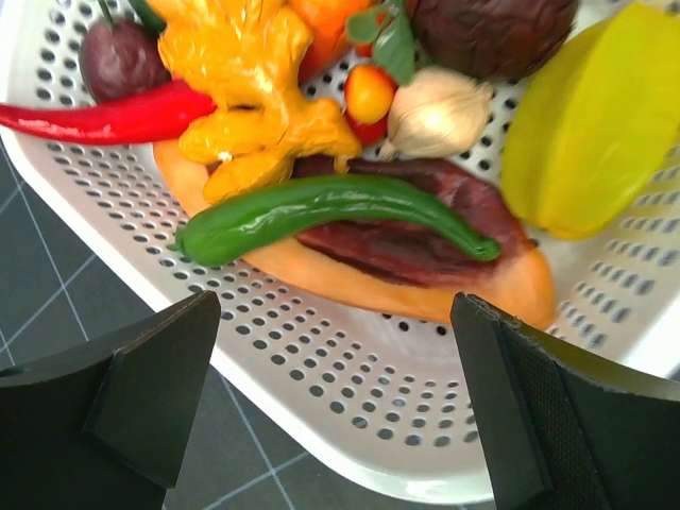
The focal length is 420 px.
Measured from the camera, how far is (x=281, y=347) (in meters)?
0.20

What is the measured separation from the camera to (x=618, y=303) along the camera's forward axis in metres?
0.14

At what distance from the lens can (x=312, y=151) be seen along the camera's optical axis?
0.681 feet

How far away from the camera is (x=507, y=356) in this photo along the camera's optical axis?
0.10 m

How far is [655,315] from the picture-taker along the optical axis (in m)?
0.12

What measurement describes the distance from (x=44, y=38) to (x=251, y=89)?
154mm

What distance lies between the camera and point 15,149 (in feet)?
0.77

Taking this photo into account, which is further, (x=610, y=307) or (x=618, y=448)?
(x=610, y=307)

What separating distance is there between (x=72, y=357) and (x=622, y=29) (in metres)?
0.20

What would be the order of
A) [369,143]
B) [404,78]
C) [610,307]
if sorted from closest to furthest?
[610,307] → [404,78] → [369,143]

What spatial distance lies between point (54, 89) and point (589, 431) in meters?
0.32

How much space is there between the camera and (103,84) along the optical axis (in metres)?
0.24

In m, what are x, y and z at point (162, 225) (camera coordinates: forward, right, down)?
(0.238, -0.103, -0.016)

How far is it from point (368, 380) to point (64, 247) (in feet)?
0.99

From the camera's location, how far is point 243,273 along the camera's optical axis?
0.23 meters

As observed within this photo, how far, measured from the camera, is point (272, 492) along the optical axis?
0.896ft

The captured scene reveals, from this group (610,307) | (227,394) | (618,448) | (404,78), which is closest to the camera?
(618,448)

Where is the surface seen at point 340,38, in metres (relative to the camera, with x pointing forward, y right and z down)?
(0.202, -0.001, -0.105)

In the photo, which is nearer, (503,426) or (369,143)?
(503,426)

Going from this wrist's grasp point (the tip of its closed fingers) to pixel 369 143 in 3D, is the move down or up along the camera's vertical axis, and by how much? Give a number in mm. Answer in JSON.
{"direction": "up", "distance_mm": 75}

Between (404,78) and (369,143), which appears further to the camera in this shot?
(369,143)

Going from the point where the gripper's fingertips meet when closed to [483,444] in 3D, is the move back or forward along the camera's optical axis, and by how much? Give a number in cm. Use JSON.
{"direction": "back", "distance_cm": 2.8}

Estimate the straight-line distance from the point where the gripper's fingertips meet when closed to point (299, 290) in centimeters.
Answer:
9.3

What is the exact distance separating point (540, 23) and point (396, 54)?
0.190ft

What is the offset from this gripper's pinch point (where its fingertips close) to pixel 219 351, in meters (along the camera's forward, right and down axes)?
(0.029, -0.050, 0.024)

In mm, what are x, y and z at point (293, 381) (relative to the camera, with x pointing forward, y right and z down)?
(180, -21, 55)

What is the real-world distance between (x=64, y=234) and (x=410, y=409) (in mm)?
329
